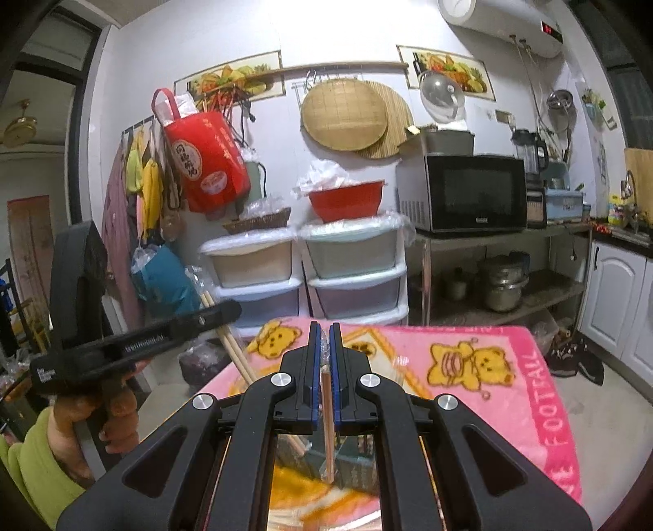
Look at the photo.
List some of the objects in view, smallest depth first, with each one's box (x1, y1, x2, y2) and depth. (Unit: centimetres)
black microwave oven: [396, 154, 527, 235], 72.4 cm
red tote bag: [151, 88, 251, 214], 75.9 cm
red plastic basin: [309, 181, 384, 223], 78.4 cm
plastic storage drawer: [307, 230, 398, 279], 80.1 cm
plastic storage drawer: [199, 229, 295, 288], 81.4 cm
stainless steel pot: [478, 255, 525, 286], 82.2 cm
stainless steel pot: [483, 277, 529, 312], 83.0 cm
brown wicker basket: [223, 207, 291, 234], 84.0 cm
plastic storage drawer: [316, 277, 402, 319], 86.5 cm
blue plastic bag: [131, 245, 201, 319], 89.5 cm
round woven bamboo tray: [302, 79, 388, 151], 94.4 cm
round woven bamboo tray: [358, 81, 413, 159], 95.6 cm
stainless steel pot: [444, 267, 473, 301], 102.1 cm

